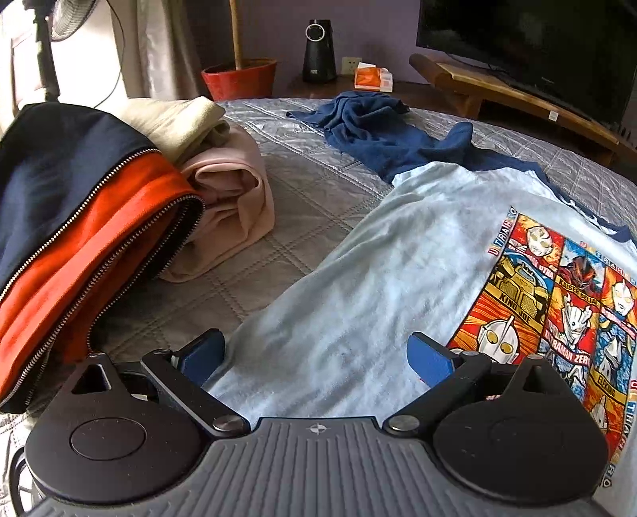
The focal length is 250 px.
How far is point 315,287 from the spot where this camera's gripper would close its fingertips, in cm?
3.5

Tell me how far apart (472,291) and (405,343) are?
57mm

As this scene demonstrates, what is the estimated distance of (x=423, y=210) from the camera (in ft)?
0.65

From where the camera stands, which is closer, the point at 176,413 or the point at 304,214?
the point at 176,413

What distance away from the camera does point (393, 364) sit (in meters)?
0.13

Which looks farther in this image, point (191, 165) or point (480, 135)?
point (480, 135)

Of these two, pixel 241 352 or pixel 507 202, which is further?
pixel 507 202

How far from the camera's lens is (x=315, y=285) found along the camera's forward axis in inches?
6.34

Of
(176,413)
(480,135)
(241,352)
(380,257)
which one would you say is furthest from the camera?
(480,135)

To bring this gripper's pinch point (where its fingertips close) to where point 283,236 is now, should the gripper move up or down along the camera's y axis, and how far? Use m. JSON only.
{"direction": "up", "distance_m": 0.052}

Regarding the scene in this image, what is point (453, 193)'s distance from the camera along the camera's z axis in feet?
0.66

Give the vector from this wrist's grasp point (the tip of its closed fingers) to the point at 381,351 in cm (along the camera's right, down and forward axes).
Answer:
(3.4, 1.3, 0.1)

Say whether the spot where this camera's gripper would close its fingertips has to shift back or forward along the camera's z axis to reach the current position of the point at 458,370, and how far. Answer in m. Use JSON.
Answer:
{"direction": "back", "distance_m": 0.054}

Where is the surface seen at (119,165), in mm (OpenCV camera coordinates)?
(-118, -57, 123)

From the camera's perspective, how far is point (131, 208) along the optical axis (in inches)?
4.65

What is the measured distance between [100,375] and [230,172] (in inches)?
5.62

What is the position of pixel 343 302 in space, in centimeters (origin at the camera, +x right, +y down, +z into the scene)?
(1.6, 2.4, 15.4)

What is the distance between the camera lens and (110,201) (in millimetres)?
117

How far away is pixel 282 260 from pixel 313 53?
0.95 m

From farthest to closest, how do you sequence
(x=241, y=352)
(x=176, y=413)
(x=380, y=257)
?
(x=380, y=257)
(x=241, y=352)
(x=176, y=413)

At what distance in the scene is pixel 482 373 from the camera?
72 millimetres

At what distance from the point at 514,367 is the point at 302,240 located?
15.2cm

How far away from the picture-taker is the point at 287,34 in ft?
2.88

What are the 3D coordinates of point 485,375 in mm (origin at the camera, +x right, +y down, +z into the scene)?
(57, 39, 72)

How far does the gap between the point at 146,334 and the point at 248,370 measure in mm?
72

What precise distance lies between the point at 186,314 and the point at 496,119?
99.7 centimetres

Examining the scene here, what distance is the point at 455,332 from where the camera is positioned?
0.13 metres
